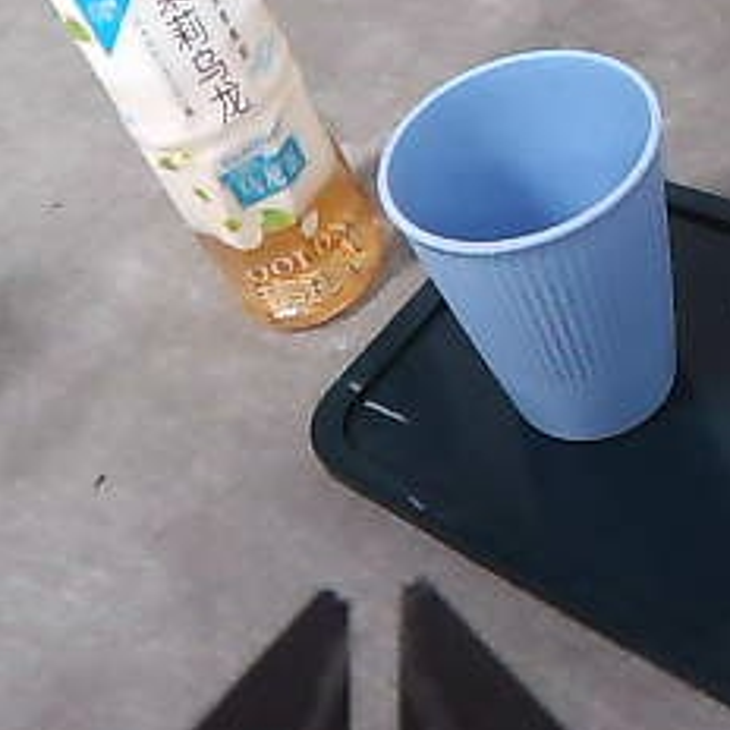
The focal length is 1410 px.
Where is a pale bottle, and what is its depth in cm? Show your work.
Location: (193, 77)
Edges: (110, 100), (271, 14)
Apparent size = √((271 - 110)² + (100 - 14)²) = 183 px
Real size ≈ 5.9 cm
Distance from the camera = focal length · real size / apparent size = 1410 · 5.9 / 183 = 45.5 cm
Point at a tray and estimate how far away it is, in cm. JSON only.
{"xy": [725, 599], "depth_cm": 40.2}
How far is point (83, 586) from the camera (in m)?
0.492
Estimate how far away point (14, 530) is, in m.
0.521
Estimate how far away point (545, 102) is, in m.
0.431
